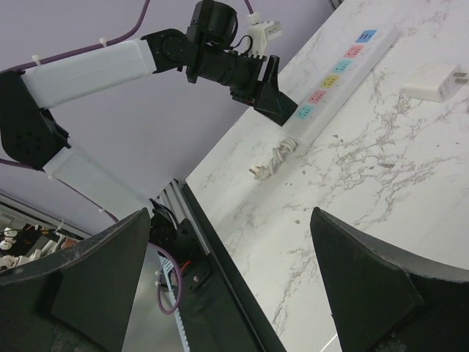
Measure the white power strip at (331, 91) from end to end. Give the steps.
Actual size ≈ 28.9 cm
Opposite edges: (294, 137), (384, 27)
Apparent size = √((384 - 294)² + (137 - 27)²) = 142 px
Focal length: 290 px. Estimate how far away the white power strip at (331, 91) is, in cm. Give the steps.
Distance from the camera = focal length × actual size / apparent size = 290 × 28.9 / 142 = 59.0 cm
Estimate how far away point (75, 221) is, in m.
0.82
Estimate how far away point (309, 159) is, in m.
0.56
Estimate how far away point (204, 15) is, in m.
0.46
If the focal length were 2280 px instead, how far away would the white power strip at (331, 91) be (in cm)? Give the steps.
Distance from the camera = focal length × actual size / apparent size = 2280 × 28.9 / 142 = 464.0 cm
